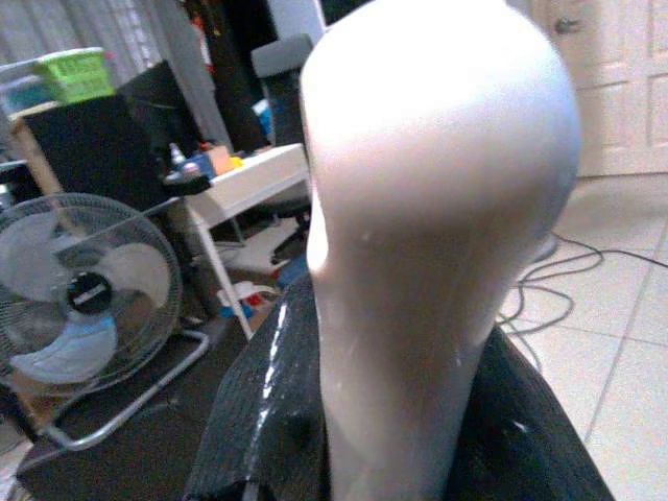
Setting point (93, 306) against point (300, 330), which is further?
point (93, 306)

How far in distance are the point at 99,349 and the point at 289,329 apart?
101.7 cm

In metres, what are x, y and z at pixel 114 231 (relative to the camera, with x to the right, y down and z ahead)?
(-0.500, -0.048, 0.961)

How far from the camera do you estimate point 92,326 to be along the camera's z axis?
0.909m

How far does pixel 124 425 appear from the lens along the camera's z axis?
3.018 ft

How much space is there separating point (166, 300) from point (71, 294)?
215 mm

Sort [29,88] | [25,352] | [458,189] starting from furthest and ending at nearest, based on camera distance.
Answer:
[29,88], [25,352], [458,189]

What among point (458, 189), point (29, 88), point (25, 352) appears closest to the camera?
point (458, 189)

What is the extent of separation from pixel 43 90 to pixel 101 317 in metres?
0.601

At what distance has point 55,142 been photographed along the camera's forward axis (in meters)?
0.998

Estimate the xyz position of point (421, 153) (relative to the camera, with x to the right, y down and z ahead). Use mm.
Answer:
(10, -11, 50)

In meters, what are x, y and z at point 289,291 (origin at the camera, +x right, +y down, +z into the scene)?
(-0.007, 0.006, 0.069)

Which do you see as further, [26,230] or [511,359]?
[26,230]

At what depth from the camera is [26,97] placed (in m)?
1.051

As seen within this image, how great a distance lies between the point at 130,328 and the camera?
98.2 cm

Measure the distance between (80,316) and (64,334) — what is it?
4.7 cm

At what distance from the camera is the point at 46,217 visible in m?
0.891

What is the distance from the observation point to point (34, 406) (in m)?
1.048

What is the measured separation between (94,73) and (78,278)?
1.766ft

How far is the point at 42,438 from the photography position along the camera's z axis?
0.951m

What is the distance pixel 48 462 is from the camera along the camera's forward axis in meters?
0.890

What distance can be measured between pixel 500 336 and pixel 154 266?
105.1cm

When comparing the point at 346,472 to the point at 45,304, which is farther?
the point at 45,304
